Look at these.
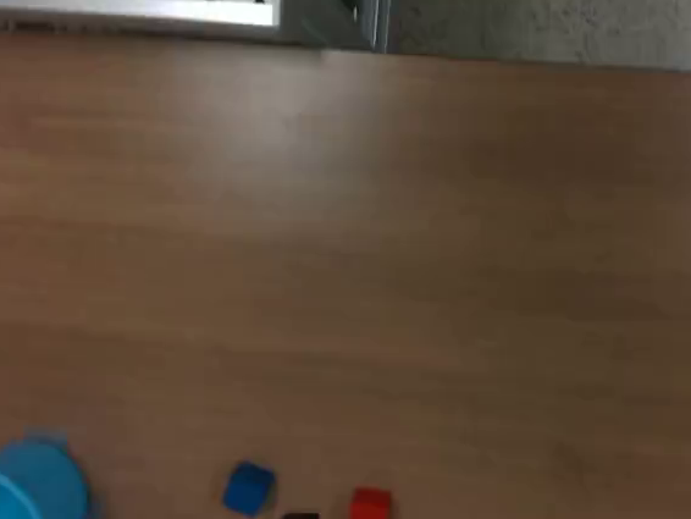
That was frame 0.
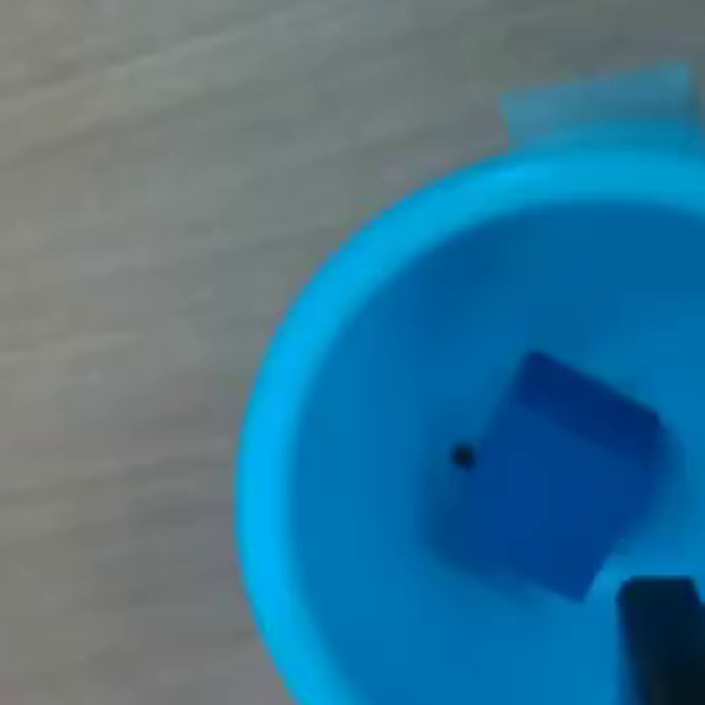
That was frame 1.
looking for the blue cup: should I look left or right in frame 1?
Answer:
right
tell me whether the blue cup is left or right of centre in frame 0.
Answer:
left
